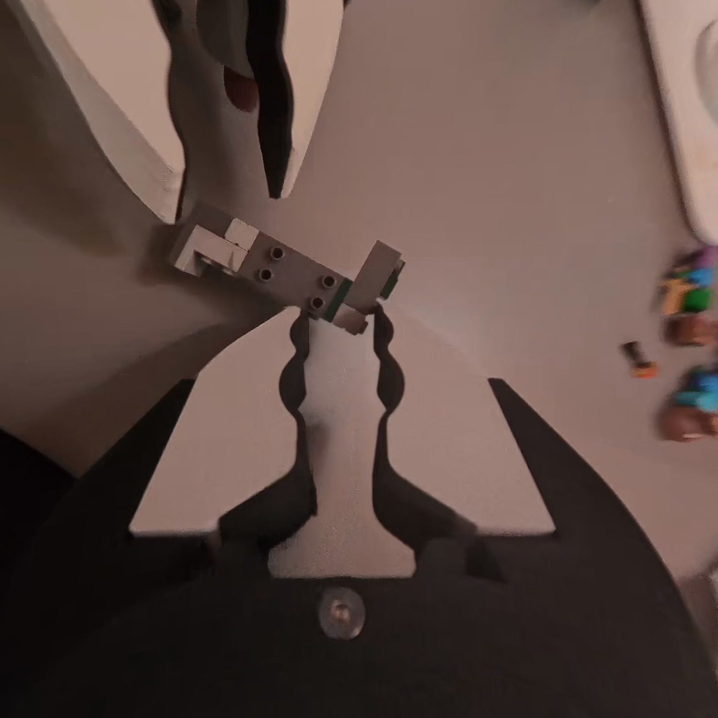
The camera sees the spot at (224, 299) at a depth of 156 mm.
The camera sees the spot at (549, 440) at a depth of 81 mm.
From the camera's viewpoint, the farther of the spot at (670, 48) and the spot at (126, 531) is the spot at (670, 48).
